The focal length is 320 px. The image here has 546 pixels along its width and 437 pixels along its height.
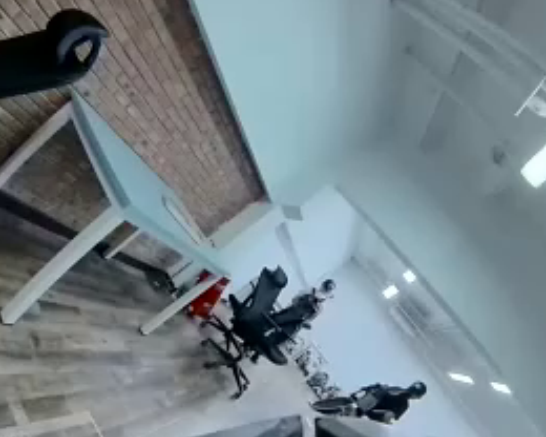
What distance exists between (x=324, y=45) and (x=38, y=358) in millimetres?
2409

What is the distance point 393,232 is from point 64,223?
9.635 feet

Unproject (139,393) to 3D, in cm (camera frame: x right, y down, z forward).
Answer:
(-77.1, 96.0, 156.4)

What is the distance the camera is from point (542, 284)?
8.683 feet

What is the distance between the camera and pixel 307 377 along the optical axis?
546.8 centimetres

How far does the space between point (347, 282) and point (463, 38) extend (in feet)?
17.365

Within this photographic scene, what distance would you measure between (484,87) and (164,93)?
238.7 centimetres

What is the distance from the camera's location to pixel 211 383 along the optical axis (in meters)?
2.465

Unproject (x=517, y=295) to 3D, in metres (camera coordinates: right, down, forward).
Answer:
(2.558, 0.755, 2.682)

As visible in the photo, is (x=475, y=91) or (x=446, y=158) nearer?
(x=475, y=91)

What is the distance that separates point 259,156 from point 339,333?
4683 millimetres

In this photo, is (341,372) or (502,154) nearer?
(502,154)

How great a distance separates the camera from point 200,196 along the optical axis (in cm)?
277.9

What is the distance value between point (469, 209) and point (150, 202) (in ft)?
10.470

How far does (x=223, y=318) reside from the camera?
4.020 meters

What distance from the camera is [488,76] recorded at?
6.896ft

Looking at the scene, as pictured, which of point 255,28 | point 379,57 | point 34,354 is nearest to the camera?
point 34,354

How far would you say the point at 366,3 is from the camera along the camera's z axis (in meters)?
1.935

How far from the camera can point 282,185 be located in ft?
10.736

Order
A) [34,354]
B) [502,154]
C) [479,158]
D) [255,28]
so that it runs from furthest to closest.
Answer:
1. [479,158]
2. [502,154]
3. [255,28]
4. [34,354]

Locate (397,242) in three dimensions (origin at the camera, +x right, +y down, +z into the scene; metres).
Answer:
(1.301, 0.237, 3.133)

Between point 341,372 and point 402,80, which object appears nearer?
point 402,80

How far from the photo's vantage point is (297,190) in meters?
3.398
